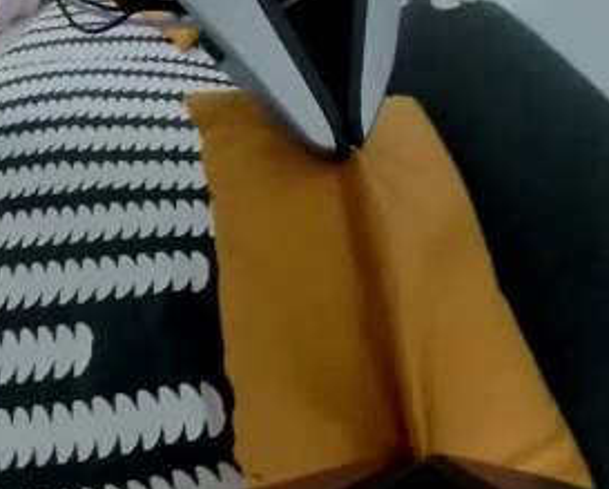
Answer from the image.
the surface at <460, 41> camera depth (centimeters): 27.8
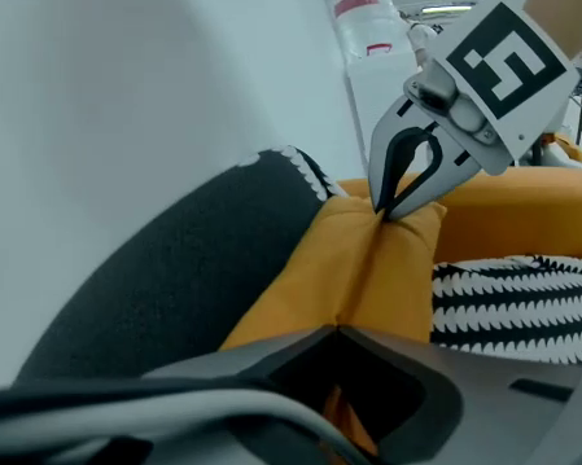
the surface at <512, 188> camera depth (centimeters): 18.3
